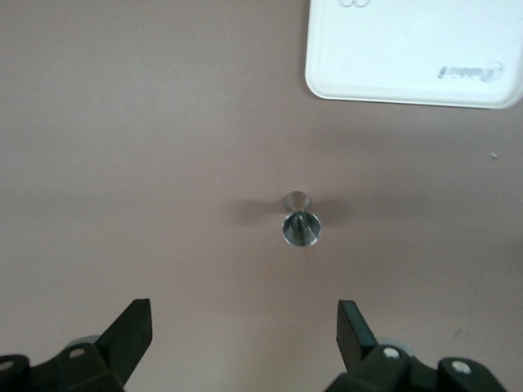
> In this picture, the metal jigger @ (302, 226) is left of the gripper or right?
Right
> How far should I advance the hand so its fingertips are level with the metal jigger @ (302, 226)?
0.232 meters
